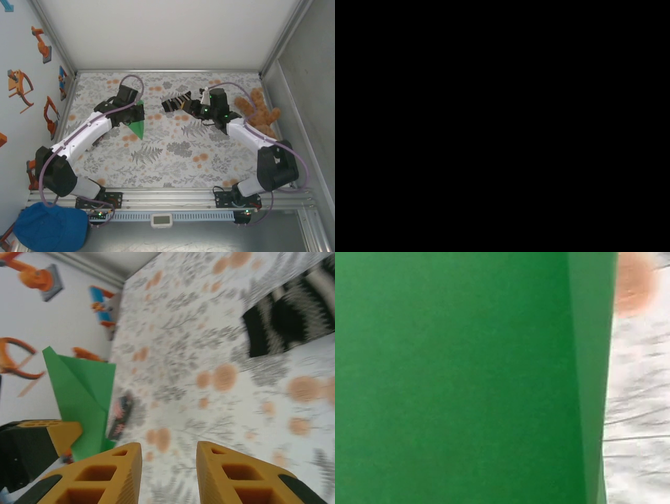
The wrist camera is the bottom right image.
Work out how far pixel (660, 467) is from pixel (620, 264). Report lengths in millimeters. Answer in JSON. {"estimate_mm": 120}
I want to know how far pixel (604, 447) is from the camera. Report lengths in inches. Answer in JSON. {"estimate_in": 10.5}
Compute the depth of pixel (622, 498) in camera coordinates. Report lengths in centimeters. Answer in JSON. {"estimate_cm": 26.7}
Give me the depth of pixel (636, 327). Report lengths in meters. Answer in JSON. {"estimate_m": 0.272}
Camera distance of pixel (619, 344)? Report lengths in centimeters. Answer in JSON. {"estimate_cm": 27.1}
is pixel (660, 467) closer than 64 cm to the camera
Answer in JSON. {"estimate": true}
